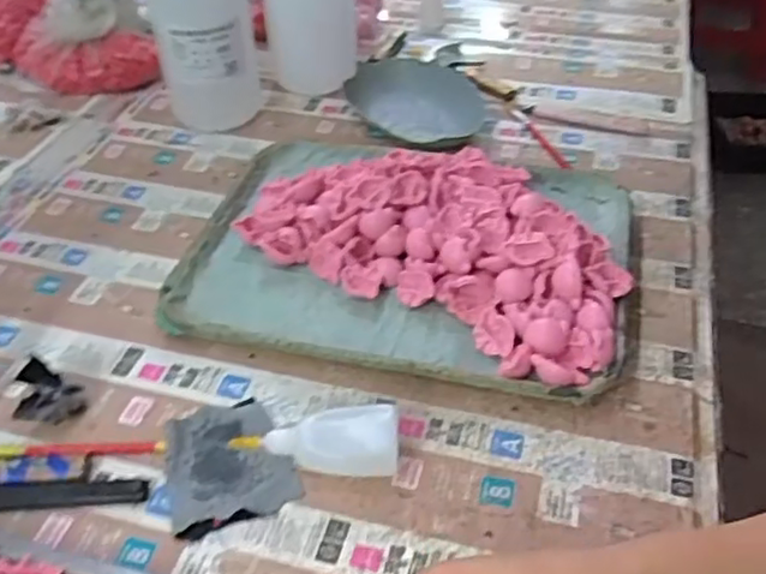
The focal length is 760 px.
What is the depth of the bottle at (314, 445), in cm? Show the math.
Opposite edges: (230, 441), (398, 440)
Physical span ≈ 10.5 cm
Span in pixels = √((398 - 230)² + (441 - 440)²) = 168 px
Distance = focal length · physical span / span in pixels = 760 · 10.5 / 168 = 47.5 cm
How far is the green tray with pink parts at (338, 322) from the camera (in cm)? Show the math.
Opposite edges: (167, 275), (628, 354)
Physical span ≈ 37.3 cm
Span in pixels = √((628 - 167)² + (354 - 275)²) = 468 px
Distance = focal length · physical span / span in pixels = 760 · 37.3 / 468 = 60.6 cm
